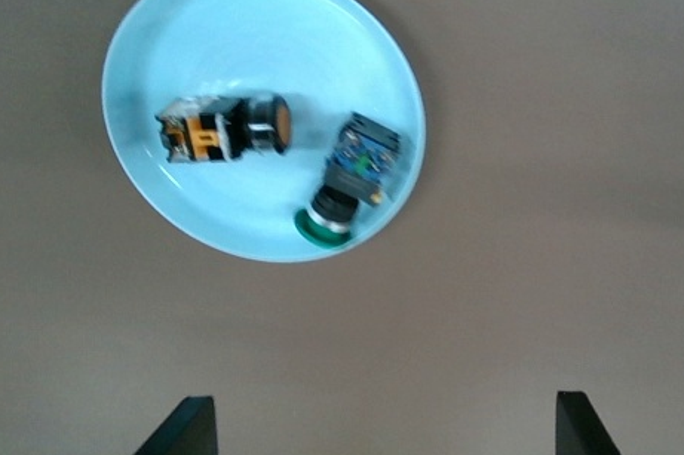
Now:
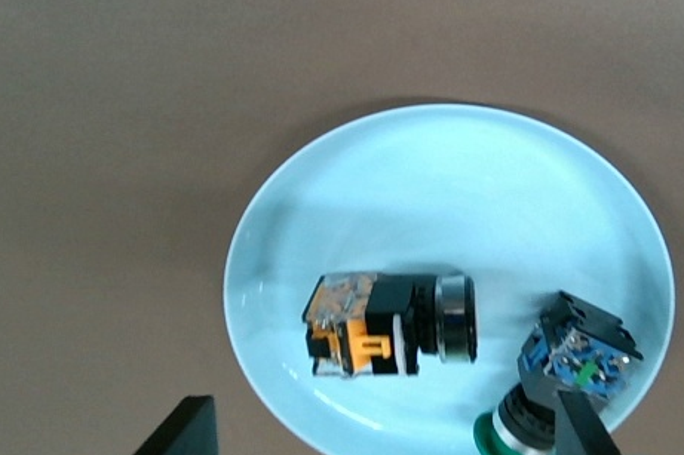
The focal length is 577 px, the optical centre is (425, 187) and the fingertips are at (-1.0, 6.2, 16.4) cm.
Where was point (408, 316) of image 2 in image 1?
[229, 117]
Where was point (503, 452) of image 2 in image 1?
[316, 229]
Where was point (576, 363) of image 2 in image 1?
[354, 156]
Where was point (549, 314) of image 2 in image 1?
[342, 127]
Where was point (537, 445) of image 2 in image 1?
[337, 219]
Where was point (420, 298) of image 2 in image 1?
[240, 106]
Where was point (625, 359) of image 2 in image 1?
[390, 155]
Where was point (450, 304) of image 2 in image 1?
[261, 110]
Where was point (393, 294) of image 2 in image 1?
[222, 104]
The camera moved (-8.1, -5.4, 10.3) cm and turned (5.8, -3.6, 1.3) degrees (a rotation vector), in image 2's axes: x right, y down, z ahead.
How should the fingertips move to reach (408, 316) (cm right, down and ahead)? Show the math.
Same point in image 1: (229, 117)
Lens distortion: small
Corrected for the turn = (229, 117) rotated by (-5.8, 3.6, -1.3) degrees = (269, 180)
Parallax in x = 269 - 408 = -139 px
Pixels from centre = 269 - 425 = -156 px
Depth = (focal length × move right - pixels from centre × move ahead) / parallax = (577 × (-8.1) - (-156) × 10.3) / (-139) = (-4673.7 - (-1606.8)) / (-139) = -3066.9 / (-139) = 22.1 cm
Right of the camera = (x - centre x) × depth / focal length = (408 - 425) × 22.1 / 577 = -0.7 cm
Down from the camera = (y - centre y) × depth / focal length = (316 - 187) × 22.1 / 577 = 4.9 cm
Offset = (right, down, depth) - fingertips = (-0.7, 4.9, 22.1) - (-1.0, 6.2, 16.4) = (0.3, -1.3, 5.7) cm
Would closing now pinch that exact spot? no
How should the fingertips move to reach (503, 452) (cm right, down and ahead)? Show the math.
Same point in image 1: (316, 229)
Lens distortion: small
Corrected for the turn = (316, 229) rotated by (-5.8, 3.6, -1.3) degrees = (354, 290)
Parallax in y = 290 - 452 = -162 px
Pixels from centre = 290 - 187 = 103 px
Depth = (focal length × move down - pixels from centre × move ahead) / parallax = (577 × (-5.4) - 103 × 10.3) / (-162) = (-3115.8 - 1060.9) / (-162) = -4176.7 / (-162) = 25.8 cm
Right of the camera ≈ 3.5 cm
Down from the camera ≈ 12.0 cm
Offset = (right, down, depth) - fingertips = (3.5, 12.0, 25.8) - (-1.0, 6.2, 16.4) = (4.5, 5.8, 9.4) cm
Would closing now pinch that exact spot? no
